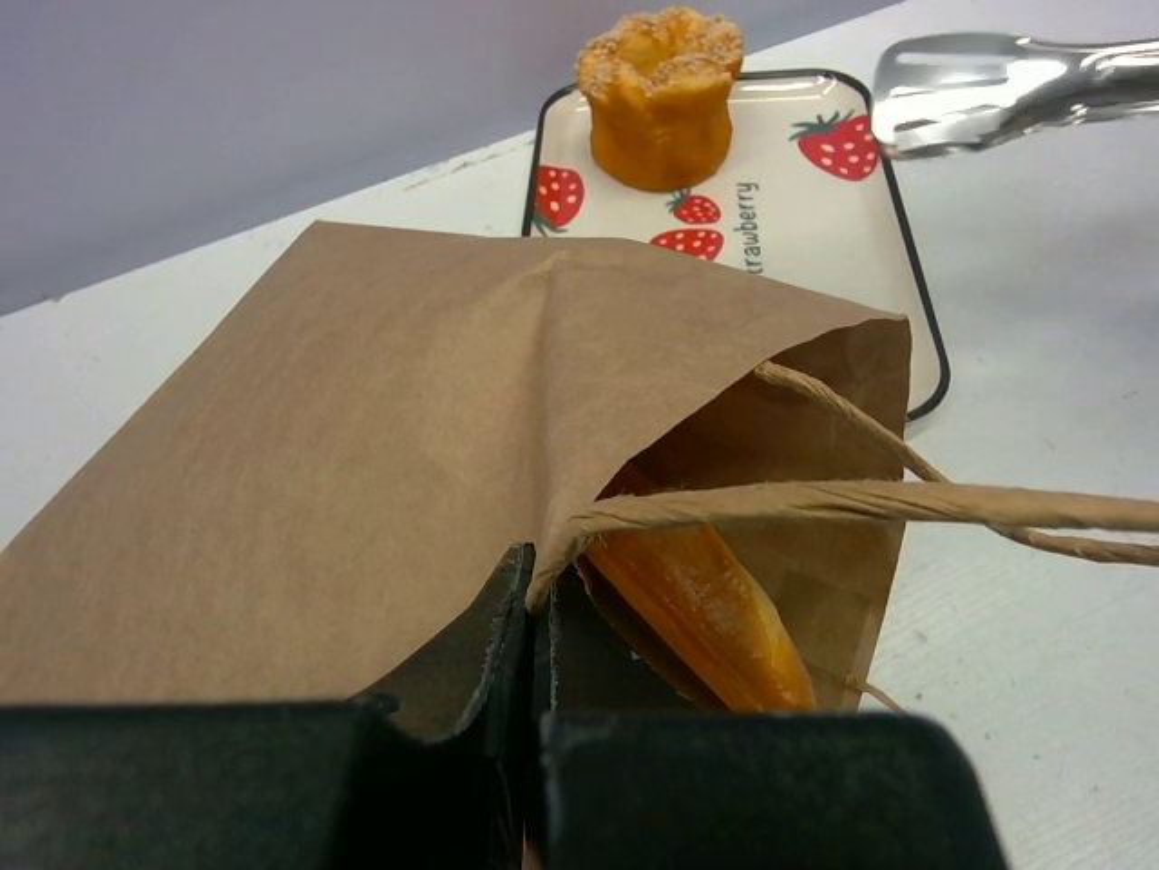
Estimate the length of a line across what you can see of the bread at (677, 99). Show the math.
Real size: about 9.8 cm
Edge pixels: (587, 99), (727, 99)
Size in pixels = 727 - 587 = 140 px
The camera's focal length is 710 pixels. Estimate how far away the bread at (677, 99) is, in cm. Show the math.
Depth = focal length * real size / size in pixels = 710 * 9.8 / 140 = 49.7 cm
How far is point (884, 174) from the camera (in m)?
0.524
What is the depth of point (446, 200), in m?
0.555
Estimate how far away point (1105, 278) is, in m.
0.456
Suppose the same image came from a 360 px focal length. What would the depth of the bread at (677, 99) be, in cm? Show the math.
Depth = focal length * real size / size in pixels = 360 * 9.8 / 140 = 25.2 cm
